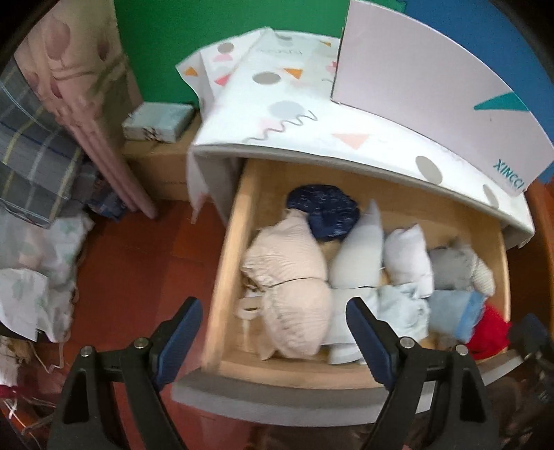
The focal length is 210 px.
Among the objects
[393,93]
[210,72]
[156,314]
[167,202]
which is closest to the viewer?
[393,93]

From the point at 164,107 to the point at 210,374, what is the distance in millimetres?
647

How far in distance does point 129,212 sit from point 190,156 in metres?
0.67

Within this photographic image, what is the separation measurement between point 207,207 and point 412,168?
23.83 inches

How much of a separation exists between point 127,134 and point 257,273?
22.31 inches

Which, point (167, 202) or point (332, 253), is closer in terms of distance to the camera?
point (332, 253)

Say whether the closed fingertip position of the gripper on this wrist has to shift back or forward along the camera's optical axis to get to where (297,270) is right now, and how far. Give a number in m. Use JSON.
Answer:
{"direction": "forward", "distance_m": 0.063}

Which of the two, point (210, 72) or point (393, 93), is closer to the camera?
point (393, 93)

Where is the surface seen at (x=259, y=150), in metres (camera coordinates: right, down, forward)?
(-0.011, -0.066, 0.150)

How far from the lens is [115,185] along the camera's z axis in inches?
18.46

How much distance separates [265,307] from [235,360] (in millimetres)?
58

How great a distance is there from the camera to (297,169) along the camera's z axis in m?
0.31

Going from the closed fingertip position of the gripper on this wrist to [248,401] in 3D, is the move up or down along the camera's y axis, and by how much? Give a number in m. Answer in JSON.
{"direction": "down", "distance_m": 0.077}

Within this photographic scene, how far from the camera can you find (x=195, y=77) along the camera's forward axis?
31.7 cm

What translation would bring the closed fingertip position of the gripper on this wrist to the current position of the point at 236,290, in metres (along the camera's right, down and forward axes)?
(-0.035, 0.014, 0.065)

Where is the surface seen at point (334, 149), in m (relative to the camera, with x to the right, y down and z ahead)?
(0.046, -0.068, 0.147)

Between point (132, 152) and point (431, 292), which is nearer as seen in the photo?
point (431, 292)

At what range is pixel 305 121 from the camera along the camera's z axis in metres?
0.16

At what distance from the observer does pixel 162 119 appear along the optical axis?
1.472ft

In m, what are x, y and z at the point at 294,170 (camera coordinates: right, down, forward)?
(0.032, -0.104, 0.308)

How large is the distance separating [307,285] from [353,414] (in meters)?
0.12

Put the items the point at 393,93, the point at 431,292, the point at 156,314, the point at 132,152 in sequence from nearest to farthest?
1. the point at 393,93
2. the point at 431,292
3. the point at 132,152
4. the point at 156,314

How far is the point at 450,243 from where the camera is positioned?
27.0 cm

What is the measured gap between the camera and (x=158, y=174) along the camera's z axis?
0.52 meters

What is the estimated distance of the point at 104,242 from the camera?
0.61 m

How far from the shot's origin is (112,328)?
1.655ft

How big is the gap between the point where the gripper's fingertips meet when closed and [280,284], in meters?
0.06
